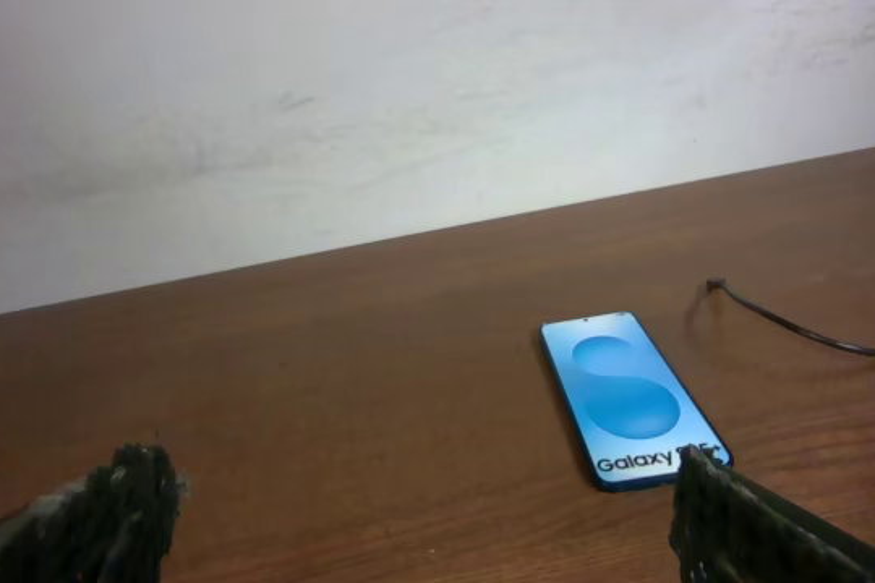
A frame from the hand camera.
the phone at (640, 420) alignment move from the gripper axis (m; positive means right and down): (+0.12, +0.14)
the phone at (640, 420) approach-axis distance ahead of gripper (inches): 7
